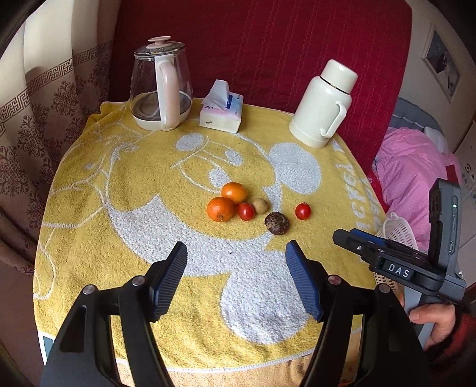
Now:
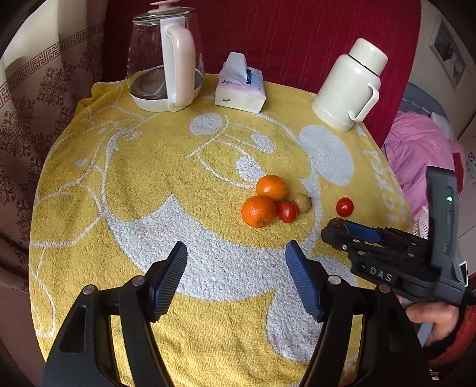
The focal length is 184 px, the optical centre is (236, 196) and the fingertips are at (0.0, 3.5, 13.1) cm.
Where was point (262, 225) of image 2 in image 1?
[221, 219]
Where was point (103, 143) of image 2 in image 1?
[109, 153]
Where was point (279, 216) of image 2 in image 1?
[239, 214]
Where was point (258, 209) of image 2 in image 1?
[217, 206]
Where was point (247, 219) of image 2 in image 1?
[209, 214]
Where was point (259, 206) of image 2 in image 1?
[219, 204]
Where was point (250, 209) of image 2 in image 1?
[212, 207]
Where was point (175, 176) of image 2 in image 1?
[161, 181]
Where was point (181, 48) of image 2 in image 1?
[169, 82]
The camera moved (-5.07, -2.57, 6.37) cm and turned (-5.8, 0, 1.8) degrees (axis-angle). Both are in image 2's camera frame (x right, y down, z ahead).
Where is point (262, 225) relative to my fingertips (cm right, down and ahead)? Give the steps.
In image 1: (221, 219)
Lens distortion: small
Corrected for the turn = (221, 219) rotated by (5.8, 0, -1.8) degrees = (222, 201)
Shift in x = 222 - 262 = -40 px
Pixels from centre = 222 - 236 = -14 px
Depth = (focal length × move right - pixels from centre × move ahead) / shift = (184 × (-5.07) - (-14) × 6.37) / (-40) = (-932.88 - (-89.18)) / (-40) = -843.7 / (-40) = 21.1 cm
Right of the camera = (x - centre x) × depth / focal length = (262 - 236) × 21.1 / 184 = 3.0 cm
Down from the camera = (y - centre y) × depth / focal length = (225 - 196) × 21.1 / 184 = 3.3 cm
From the fingertips = (right, down, depth) - fingertips = (3.0, 3.3, 21.1) - (0.0, 3.5, 13.1) = (3.0, -0.2, 8.0) cm
Between the fingers? no
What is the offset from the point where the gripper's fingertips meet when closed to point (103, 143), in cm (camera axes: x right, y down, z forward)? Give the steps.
In image 1: (109, 153)
Lens distortion: too large to triangulate
Depth ≈ 22.5 cm
Right of the camera ≈ -20.9 cm
Down from the camera ≈ -8.4 cm
From the fingertips = (right, down, depth) - fingertips = (-20.9, -8.4, 22.5) - (0.0, 3.5, 13.1) = (-20.9, -11.9, 9.4) cm
Between the fingers? no
